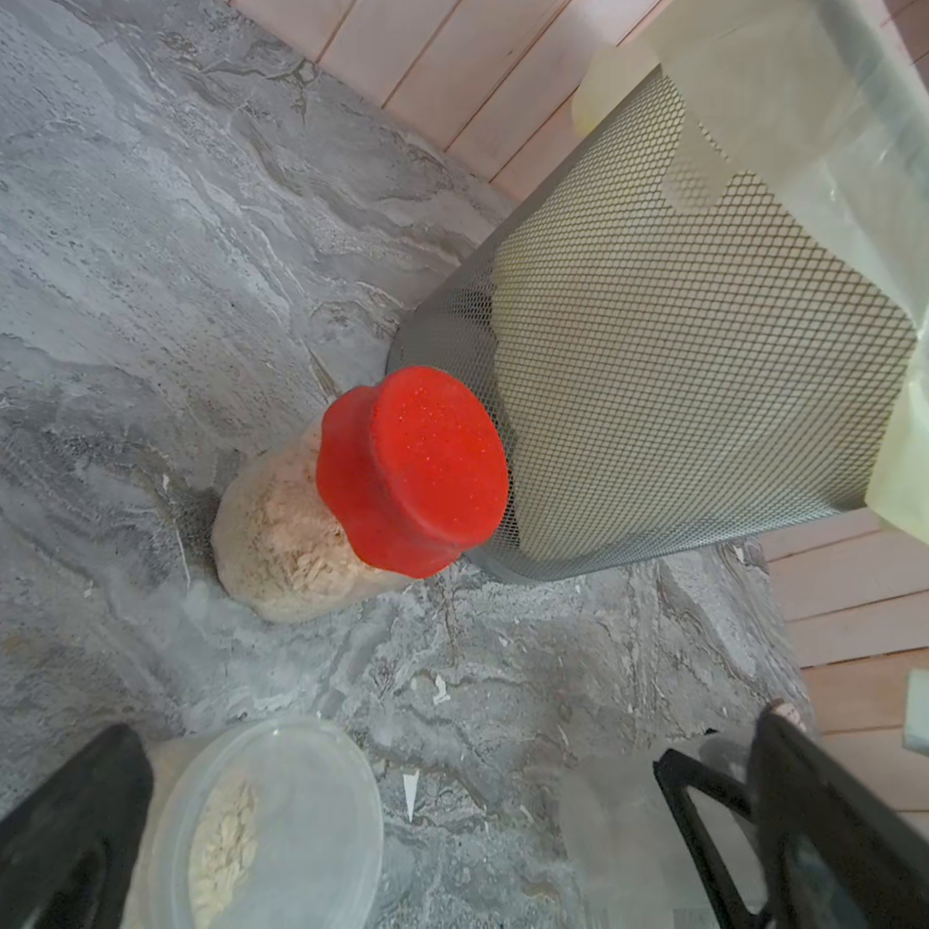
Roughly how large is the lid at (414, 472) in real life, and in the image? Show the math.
Physical size ≈ 6.2 cm
Edge pixels: (363, 387), (463, 551)
Size in pixels = √((463 - 363)² + (551 - 387)²) = 192 px
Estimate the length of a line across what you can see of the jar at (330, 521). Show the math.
Physical size ≈ 13.0 cm
Edge pixels: (226, 589), (490, 419)
Size in pixels = √((490 - 226)² + (589 - 419)²) = 314 px
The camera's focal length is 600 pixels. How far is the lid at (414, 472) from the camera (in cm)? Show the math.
Distance from the camera = focal length · physical size / size in pixels = 600 · 6.2 / 192 = 19.4 cm
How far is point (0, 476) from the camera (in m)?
0.231
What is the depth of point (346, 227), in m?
0.423
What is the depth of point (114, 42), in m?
0.350
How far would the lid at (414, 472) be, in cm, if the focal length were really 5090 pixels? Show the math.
Distance from the camera = focal length · physical size / size in pixels = 5090 · 6.2 / 192 = 164.4 cm
